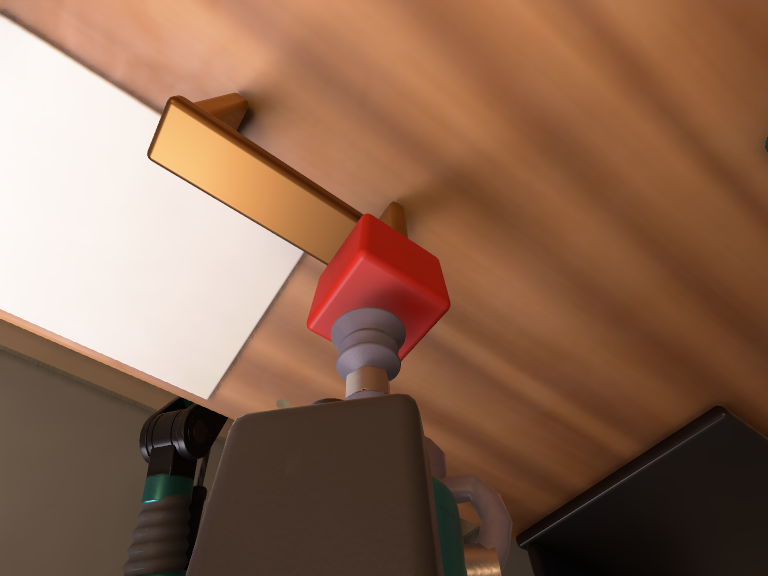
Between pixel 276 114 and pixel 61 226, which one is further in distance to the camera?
pixel 61 226

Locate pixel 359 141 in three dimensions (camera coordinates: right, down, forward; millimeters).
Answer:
(-13, -80, 221)

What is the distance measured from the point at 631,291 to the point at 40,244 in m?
0.376

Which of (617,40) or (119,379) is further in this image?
(119,379)

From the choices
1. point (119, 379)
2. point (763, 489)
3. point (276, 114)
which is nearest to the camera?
point (276, 114)

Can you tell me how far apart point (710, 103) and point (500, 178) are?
112mm

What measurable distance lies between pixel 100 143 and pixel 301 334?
0.527 feet

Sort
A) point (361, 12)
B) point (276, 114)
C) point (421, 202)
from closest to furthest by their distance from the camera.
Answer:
1. point (361, 12)
2. point (276, 114)
3. point (421, 202)

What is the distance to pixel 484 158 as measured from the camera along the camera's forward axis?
225 mm

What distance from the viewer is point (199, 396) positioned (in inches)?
12.42

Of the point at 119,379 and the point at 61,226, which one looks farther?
the point at 119,379

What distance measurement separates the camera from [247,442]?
2.46 inches

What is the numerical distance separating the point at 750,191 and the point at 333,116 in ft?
0.799

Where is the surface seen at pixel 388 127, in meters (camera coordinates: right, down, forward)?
(0.002, -0.086, 0.217)

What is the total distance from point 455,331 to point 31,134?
27.2cm

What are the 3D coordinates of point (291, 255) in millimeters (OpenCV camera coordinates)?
(-57, -20, 251)

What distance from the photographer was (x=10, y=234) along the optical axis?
0.243 m

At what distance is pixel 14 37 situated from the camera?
19.3 centimetres

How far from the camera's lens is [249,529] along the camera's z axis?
0.052 metres

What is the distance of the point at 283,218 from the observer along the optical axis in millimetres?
169

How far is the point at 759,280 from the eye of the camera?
26.4cm

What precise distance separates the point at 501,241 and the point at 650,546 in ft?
1.225

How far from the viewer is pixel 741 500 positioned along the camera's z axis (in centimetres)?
36.2
